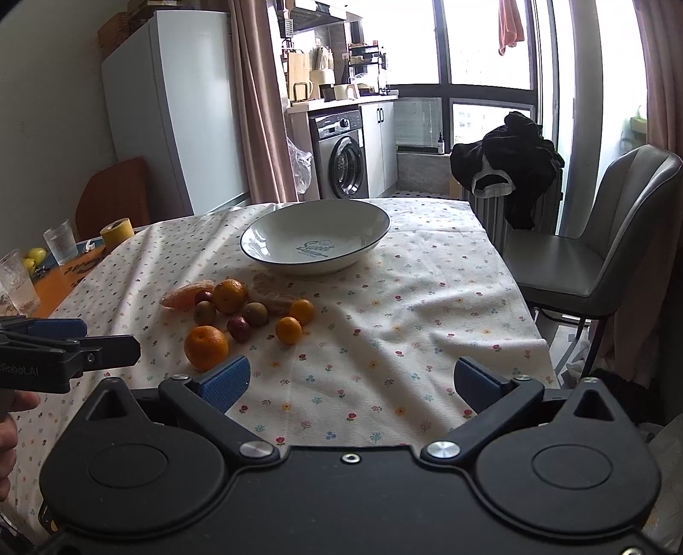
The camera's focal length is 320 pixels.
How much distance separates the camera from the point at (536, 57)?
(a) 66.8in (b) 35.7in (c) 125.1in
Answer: (a)
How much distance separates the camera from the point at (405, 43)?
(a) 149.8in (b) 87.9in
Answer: (b)
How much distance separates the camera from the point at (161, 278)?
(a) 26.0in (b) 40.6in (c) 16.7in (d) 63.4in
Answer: (c)
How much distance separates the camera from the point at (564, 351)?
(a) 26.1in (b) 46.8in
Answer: (b)
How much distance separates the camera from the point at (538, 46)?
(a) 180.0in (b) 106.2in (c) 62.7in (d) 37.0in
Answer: (c)
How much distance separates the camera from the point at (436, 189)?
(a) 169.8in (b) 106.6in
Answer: (b)
